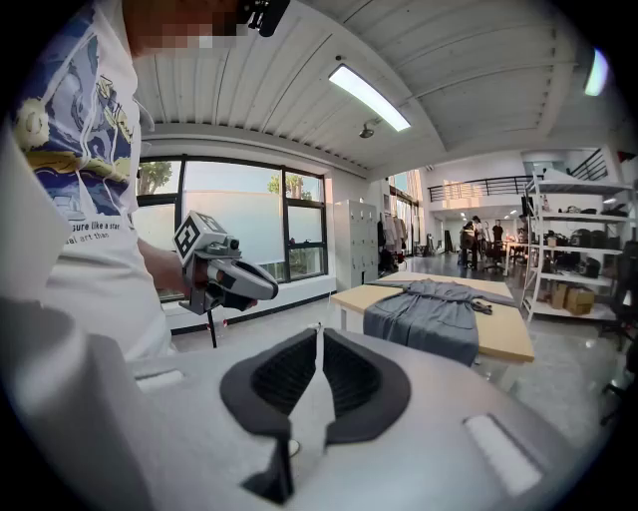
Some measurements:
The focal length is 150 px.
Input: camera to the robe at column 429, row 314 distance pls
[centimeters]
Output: 56 centimeters
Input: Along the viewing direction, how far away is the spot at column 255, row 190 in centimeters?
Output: 231 centimeters
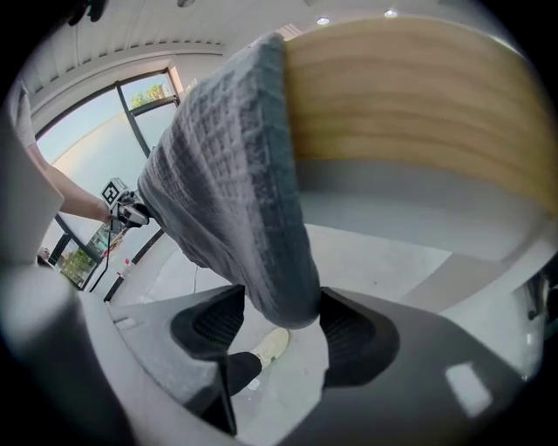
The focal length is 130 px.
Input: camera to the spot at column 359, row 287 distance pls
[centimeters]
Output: 56 centimeters
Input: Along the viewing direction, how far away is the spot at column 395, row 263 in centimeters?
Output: 57 centimeters
